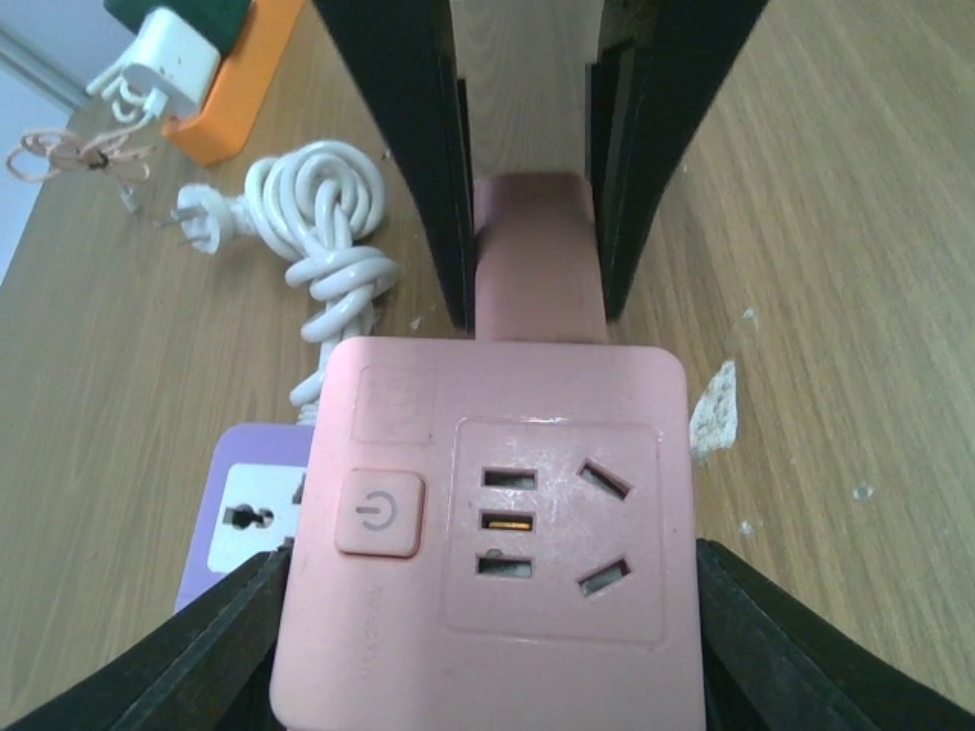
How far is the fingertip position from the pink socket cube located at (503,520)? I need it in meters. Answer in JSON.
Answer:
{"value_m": 0.016}
